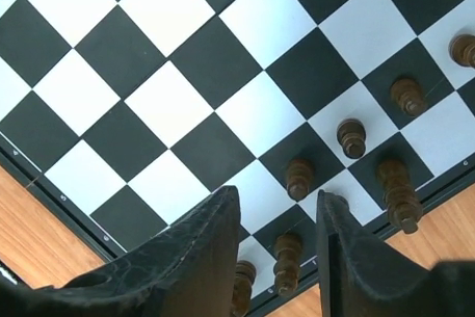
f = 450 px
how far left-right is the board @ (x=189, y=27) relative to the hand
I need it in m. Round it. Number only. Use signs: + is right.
-0.05
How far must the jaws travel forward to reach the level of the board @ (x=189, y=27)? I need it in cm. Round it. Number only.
11
